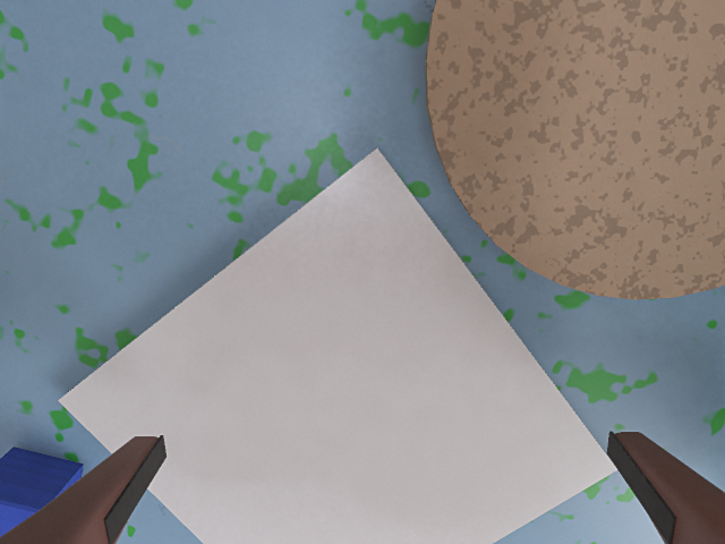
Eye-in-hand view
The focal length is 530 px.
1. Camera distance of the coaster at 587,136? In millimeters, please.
115 mm from the camera.
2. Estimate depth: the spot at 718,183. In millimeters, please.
Estimated at 117 mm.
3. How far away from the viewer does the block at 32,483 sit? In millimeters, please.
It's roughly 134 mm from the lens.
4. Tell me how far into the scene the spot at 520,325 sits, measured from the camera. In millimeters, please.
132 mm or so.
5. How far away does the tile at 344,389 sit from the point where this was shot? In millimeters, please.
About 133 mm from the camera.
